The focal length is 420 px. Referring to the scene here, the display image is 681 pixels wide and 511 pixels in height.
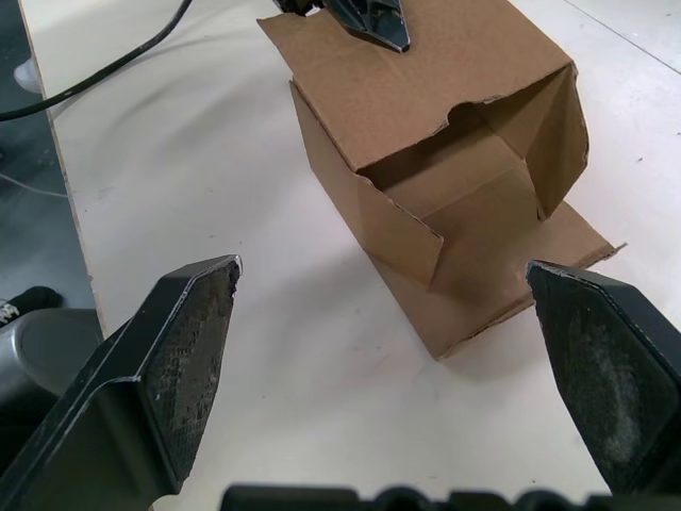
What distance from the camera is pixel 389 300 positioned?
0.191 m

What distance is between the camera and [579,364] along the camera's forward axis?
8.0 cm

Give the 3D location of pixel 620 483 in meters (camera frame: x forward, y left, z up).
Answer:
(0.067, -0.046, -0.038)

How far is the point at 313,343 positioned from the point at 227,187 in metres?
0.104

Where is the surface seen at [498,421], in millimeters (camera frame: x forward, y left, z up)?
(159, -61, -65)

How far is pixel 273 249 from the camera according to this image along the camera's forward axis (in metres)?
0.210

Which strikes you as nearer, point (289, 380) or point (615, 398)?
point (615, 398)

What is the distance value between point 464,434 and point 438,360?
0.030m

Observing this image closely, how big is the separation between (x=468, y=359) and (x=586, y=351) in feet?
0.324

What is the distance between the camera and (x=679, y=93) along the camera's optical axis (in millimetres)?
252

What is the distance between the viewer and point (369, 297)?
193mm

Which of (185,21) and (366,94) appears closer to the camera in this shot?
(366,94)

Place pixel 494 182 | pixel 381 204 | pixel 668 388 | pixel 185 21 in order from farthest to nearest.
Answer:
pixel 185 21 > pixel 494 182 > pixel 381 204 > pixel 668 388

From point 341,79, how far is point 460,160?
0.290 ft

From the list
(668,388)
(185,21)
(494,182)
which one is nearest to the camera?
(668,388)

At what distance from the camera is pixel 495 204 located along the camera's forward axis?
0.687 feet

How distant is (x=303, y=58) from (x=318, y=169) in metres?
0.055

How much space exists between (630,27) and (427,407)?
303mm

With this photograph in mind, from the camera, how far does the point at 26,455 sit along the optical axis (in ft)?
0.165

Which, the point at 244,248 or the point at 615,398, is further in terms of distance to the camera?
the point at 244,248

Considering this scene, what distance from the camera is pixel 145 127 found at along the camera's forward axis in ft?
0.849

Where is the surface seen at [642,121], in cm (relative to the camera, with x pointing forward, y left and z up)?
(24.1, -17.7, 7.7)

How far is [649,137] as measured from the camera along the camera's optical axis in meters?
0.233
